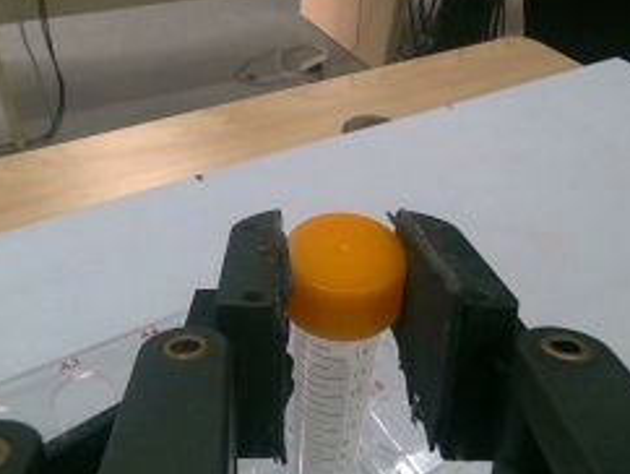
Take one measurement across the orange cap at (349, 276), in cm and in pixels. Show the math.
Actual size ≈ 1.9 cm
Opposite edges: (290, 276), (404, 276)
Size in the image = 404 − 290 = 114 px
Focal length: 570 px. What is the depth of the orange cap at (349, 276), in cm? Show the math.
Distance from the camera = focal length × actual size / size in the image = 570 × 1.9 / 114 = 9.5 cm
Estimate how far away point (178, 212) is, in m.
0.316
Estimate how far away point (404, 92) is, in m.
0.465
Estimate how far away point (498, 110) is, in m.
0.414
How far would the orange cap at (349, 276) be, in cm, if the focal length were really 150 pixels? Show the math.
Distance from the camera = focal length × actual size / size in the image = 150 × 1.9 / 114 = 2.5 cm
